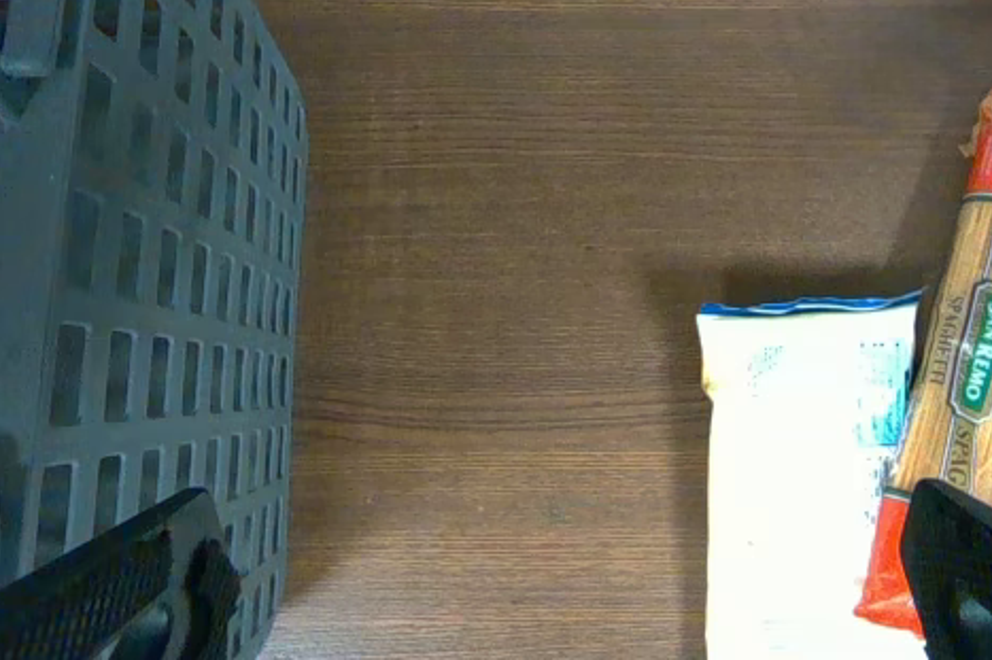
Query: Lateral offset, tool tip to the dark grey basket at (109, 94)? Round it.
Result: Left: 14 centimetres
Query: Tell me whether the dark grey basket is above or below the gripper axis in the wrist view, and how far. Round it.
Result: Up: 3 centimetres
Query: the depth at the dark grey basket? Round it.
Result: Approximately 20 centimetres
